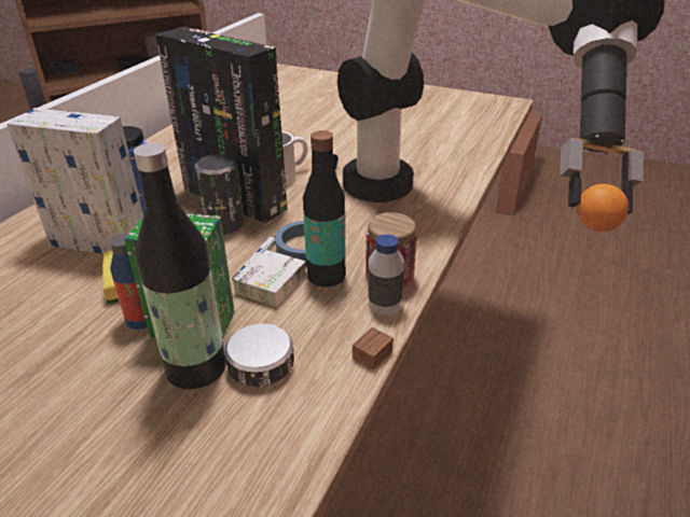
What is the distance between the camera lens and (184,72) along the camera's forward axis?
98.3 cm

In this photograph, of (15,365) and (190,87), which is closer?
(15,365)

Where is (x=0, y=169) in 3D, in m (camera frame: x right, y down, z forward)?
(-0.612, -0.158, 1.073)

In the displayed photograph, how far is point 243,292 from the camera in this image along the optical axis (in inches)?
34.52

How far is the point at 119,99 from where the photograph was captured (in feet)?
4.239

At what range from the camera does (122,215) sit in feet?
3.051

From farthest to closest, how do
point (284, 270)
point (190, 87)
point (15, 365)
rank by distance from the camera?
point (190, 87)
point (284, 270)
point (15, 365)

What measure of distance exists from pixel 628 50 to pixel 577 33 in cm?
6.9

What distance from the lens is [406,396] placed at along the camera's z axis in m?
1.766

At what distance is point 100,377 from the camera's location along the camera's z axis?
0.753 m

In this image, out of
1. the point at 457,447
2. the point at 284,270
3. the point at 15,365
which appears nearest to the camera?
the point at 15,365

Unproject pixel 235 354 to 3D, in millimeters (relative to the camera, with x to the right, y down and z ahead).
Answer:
(-134, 118, 734)

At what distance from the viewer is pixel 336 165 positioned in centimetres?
119.9

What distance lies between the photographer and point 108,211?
0.919 metres

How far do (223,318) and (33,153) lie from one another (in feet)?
1.274

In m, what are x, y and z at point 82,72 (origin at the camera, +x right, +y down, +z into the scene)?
(-0.961, -0.680, 2.206)

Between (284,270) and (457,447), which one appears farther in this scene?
(457,447)

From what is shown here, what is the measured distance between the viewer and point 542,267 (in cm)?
228.6

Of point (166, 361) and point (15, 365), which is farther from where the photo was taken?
point (15, 365)

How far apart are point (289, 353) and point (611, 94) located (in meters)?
0.524

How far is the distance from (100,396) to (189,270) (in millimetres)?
217

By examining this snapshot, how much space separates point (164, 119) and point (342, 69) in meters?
0.595

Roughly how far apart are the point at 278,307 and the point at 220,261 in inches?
5.05
